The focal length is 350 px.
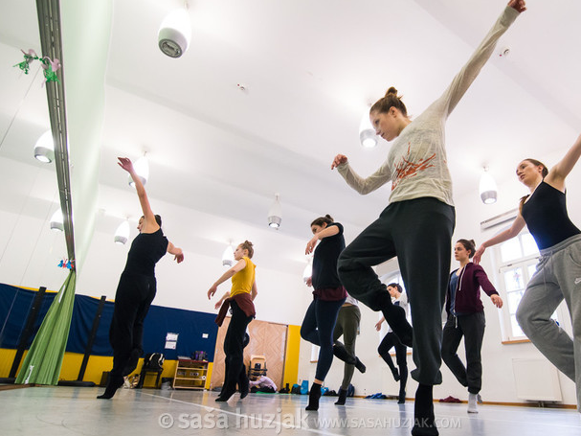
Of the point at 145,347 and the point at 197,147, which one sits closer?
the point at 197,147

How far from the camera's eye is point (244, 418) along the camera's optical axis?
1443 millimetres

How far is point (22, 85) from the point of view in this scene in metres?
2.55

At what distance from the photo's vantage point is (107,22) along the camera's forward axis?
4.06 m

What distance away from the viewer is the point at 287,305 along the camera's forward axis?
12547 millimetres

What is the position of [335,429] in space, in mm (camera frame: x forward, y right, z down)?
(1135, 146, 676)

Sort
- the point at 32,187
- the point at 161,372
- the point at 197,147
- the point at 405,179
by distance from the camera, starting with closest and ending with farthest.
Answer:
1. the point at 405,179
2. the point at 32,187
3. the point at 197,147
4. the point at 161,372

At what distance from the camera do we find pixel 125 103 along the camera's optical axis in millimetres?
5517

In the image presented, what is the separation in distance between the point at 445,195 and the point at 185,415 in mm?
1358

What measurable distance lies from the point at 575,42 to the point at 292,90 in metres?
3.51

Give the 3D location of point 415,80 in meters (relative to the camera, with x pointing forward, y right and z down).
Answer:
(4.64, 1.70, -1.85)

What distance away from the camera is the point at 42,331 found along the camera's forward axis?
5665mm

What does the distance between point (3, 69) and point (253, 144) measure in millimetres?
4189

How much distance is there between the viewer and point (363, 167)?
6.52 m

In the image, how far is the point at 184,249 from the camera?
11172mm

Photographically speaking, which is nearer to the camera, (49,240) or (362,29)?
(362,29)

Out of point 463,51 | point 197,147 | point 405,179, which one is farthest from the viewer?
point 197,147

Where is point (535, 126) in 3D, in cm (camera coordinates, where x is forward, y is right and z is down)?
(526, 380, -143)

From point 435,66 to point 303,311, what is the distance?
10.0 m

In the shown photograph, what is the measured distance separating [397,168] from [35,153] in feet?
11.0

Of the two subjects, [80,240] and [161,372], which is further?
[161,372]

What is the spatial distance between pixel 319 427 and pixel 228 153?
5780 millimetres

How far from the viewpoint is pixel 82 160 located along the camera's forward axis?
502 centimetres
